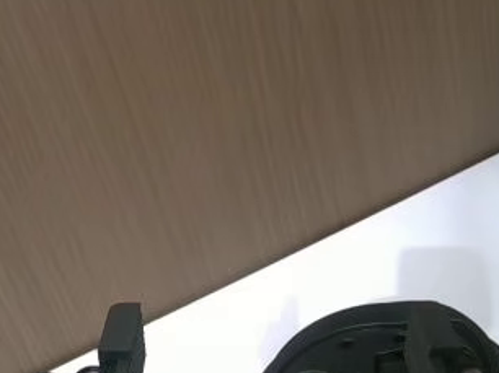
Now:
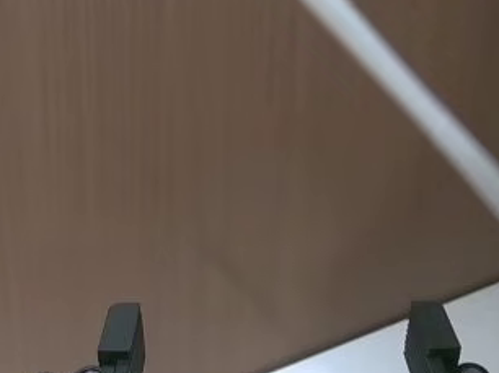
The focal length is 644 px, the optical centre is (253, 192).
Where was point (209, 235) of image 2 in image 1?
[343, 32]
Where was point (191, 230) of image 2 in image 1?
[321, 29]
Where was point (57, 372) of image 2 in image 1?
[207, 204]
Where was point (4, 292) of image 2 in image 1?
[131, 126]
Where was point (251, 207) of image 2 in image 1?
out of view
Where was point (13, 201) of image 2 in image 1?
[115, 25]
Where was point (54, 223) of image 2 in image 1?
[165, 44]
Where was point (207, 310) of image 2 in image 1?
[358, 119]
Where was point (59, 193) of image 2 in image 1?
[162, 8]
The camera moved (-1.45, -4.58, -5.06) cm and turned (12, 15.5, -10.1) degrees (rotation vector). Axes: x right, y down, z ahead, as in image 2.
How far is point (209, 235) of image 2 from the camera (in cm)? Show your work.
Match in image 1: (343, 32)
Lens distortion: small
Without the rotation = (343, 32) rotated by (-12, -15.5, 10.1) degrees = (182, 173)
Parallax in y = 173 - 235 = -62 px
Pixels from centre = 173 - 192 = -19 px
Depth = (focal length · move down - pixels from centre · move ahead) / parallax = (644 · (-4.58) - (-19) · (-5.06)) / (-62) = (-2949.52 - 96.14) / (-62) = -3045.66 / (-62) = 49.1 cm
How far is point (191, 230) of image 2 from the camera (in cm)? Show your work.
Match in image 1: (321, 29)
Lens distortion: small
Without the rotation = (321, 29) rotated by (-12, -15.5, 10.1) degrees = (162, 166)
Parallax in y = 166 - 230 = -64 px
Pixels from centre = 166 - 192 = -26 px
Depth = (focal length · move down - pixels from centre · move ahead) / parallax = (644 · (-4.58) - (-26) · (-5.06)) / (-64) = (-2949.52 - 131.56) / (-64) = -3081.08 / (-64) = 48.1 cm
